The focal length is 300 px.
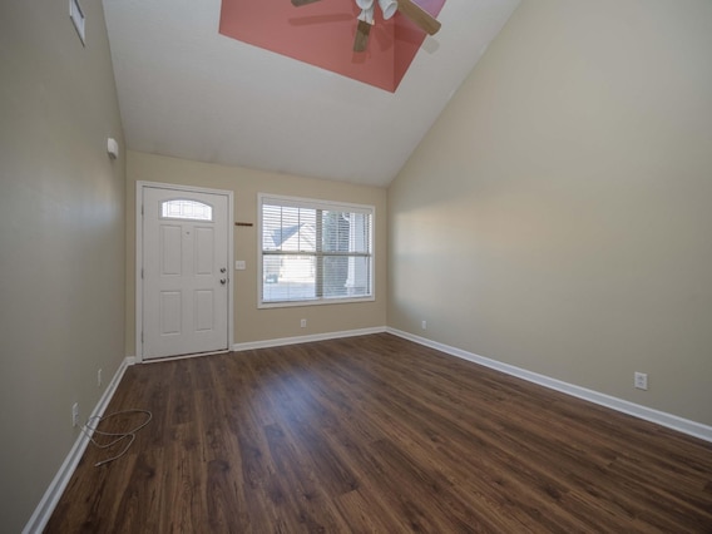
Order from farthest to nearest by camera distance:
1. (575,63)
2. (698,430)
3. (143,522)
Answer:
(575,63), (698,430), (143,522)

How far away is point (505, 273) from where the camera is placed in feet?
10.5

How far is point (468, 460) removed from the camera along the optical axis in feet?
5.83

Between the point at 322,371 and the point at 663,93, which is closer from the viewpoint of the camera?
the point at 663,93

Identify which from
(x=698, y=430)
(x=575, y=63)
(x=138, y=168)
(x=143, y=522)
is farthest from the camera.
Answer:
(x=138, y=168)

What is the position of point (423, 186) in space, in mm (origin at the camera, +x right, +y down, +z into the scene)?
(995, -1181, 4370)

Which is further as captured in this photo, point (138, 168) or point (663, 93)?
point (138, 168)

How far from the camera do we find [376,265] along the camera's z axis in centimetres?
513

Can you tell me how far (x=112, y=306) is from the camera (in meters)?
2.85

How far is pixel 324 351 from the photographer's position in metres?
4.06

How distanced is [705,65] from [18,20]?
3.71 m

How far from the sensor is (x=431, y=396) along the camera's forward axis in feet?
8.72

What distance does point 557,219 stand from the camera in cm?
274

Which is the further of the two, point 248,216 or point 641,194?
point 248,216

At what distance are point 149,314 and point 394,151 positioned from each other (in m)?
3.83

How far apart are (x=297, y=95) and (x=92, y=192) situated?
2.20 m

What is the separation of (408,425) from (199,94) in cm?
368

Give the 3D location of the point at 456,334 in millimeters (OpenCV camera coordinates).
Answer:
(1292, 848, 3774)

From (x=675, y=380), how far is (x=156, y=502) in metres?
3.32

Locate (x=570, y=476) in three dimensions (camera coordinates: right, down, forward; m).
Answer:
(1.19, 1.16, 1.61)

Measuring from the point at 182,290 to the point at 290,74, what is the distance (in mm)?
2782

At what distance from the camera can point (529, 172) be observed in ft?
9.68

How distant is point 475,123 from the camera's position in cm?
351
